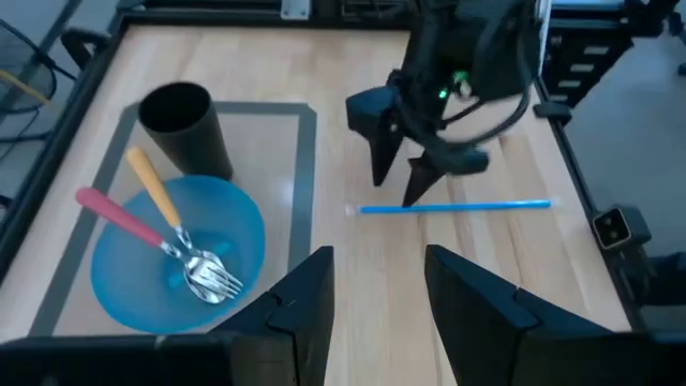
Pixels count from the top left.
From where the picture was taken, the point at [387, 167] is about 17.2 inches away.
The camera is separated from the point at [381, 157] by 16.7 inches.
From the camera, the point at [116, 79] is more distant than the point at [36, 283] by 6.5 inches.
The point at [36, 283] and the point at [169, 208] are 7.2 inches apart.
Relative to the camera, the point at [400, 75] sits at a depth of 13.7 inches.
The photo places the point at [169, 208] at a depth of 15.0 inches.
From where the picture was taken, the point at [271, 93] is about 22.0 inches away.
